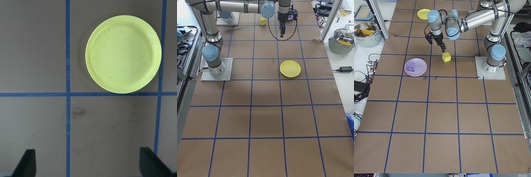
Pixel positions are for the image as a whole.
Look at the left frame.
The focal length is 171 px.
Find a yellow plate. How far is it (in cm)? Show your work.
Pixel: (124, 53)
Edge pixels: (123, 15), (123, 93)
Apparent size = 93 − 15 = 78 px
True size ≈ 18.7 cm
Depth = focal length × true size / apparent size = 171 × 18.7 / 78 = 41.0 cm
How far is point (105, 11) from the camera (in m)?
0.414
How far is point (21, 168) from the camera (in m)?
0.114
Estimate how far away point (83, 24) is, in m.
0.417
